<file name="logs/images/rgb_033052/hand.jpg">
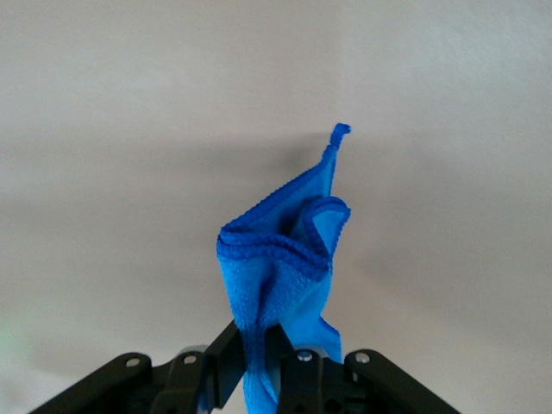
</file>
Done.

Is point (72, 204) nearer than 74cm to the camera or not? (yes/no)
yes
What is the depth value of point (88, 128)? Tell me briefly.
Its depth is about 41.7cm.
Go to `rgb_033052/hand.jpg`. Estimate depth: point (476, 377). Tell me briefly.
About 36.2cm.
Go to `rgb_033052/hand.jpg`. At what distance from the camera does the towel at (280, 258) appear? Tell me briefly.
It's 13.3cm away.
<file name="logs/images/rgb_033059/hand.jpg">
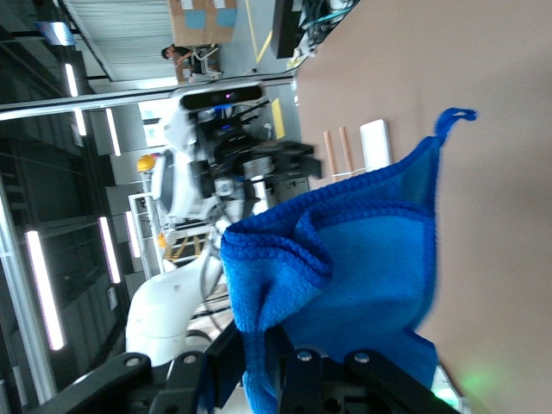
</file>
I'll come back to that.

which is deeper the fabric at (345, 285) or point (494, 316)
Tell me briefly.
Point (494, 316) is deeper.
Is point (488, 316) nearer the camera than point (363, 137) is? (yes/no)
yes
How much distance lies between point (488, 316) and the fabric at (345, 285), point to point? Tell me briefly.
Around 67.2cm.
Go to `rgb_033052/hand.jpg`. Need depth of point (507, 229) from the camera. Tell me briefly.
That's 31.1cm.
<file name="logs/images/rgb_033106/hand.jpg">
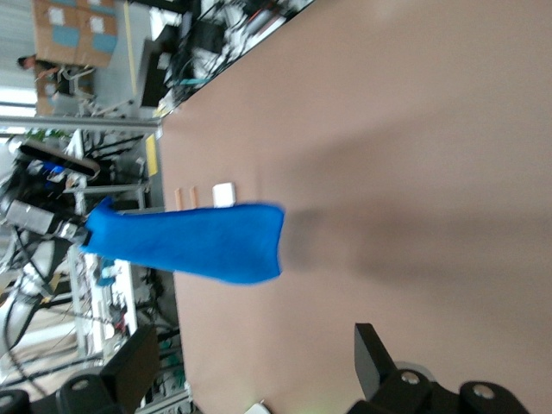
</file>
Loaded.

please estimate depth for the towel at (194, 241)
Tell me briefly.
Maybe 56.7cm.
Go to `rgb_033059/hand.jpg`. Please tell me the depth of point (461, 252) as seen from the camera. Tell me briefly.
Depth: 69.8cm.
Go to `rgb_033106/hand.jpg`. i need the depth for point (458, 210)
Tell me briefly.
Maybe 45.2cm.
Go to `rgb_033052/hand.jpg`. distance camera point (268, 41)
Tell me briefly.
Approximately 32.5cm.
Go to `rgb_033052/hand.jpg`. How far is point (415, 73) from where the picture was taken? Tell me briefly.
29.6cm from the camera.
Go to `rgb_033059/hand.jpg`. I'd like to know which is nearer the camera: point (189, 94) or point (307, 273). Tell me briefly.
Point (307, 273) is nearer.
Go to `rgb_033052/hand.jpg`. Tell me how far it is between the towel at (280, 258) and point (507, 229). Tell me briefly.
My estimate is 27.9cm.
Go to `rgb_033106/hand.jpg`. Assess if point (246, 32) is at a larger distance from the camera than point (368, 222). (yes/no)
yes
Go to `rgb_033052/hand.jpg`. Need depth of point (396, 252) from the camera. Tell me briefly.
Roughly 34.9cm.
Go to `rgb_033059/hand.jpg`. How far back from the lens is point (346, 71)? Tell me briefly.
It's roughly 99.2cm from the lens.
